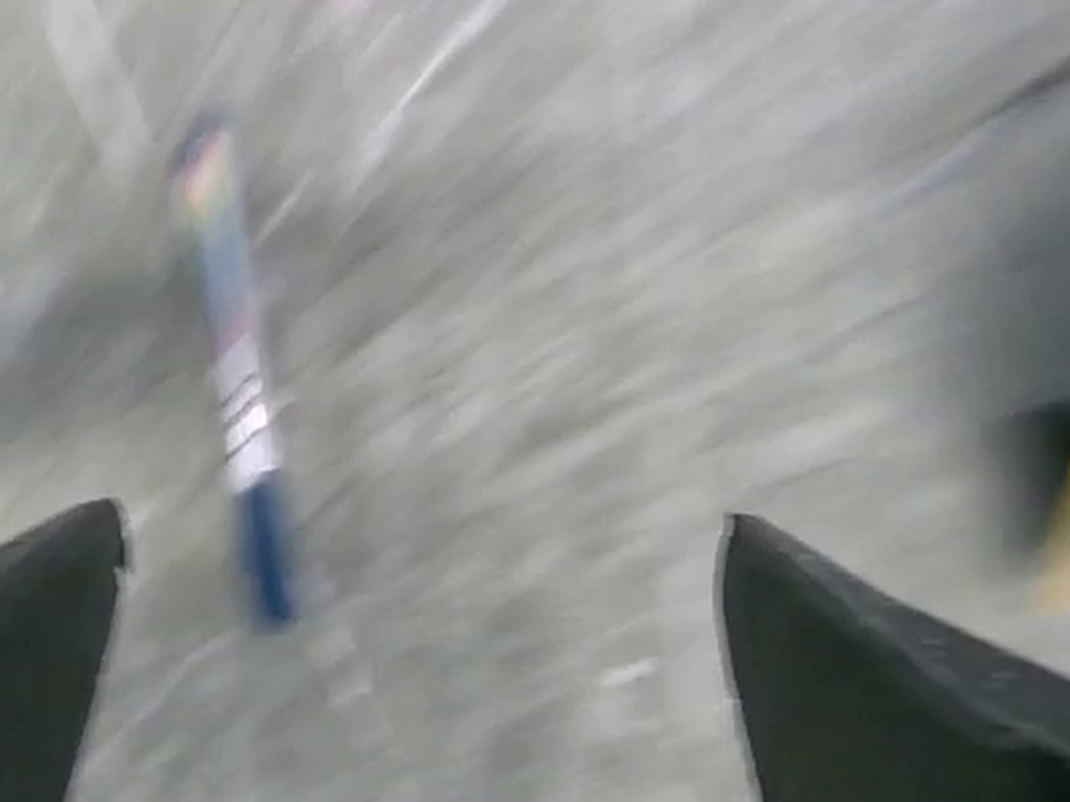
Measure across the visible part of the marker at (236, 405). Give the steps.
Real span ≈ 14.9 cm
Endpoints: (196, 123), (268, 621)
Span in pixels = sqrt((268 - 196)^2 + (621 - 123)^2) = 503 px
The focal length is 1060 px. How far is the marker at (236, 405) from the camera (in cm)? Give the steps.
Depth = focal length * real span / span in pixels = 1060 * 14.9 / 503 = 31.4 cm
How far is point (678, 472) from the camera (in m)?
0.364
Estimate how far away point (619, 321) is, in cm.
36.4
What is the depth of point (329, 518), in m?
0.312
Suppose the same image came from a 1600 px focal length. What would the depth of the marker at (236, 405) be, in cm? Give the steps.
Depth = focal length * real span / span in pixels = 1600 * 14.9 / 503 = 47.4 cm
